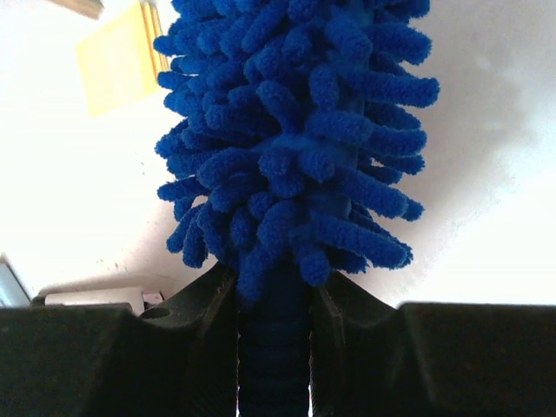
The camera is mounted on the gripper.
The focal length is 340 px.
1. What's the distance from my viewpoint to point (461, 254), in cm?
16.1
2. Using depth, how far is point (272, 340) from point (210, 49), in cm?
9.4
3. Range to point (272, 340), in cm?
10.5
4. Point (460, 246) and point (264, 193): which one is nearer to the camera?
point (264, 193)
5. What depth would a depth sensor at the camera report for point (420, 94), in cm?
9.1
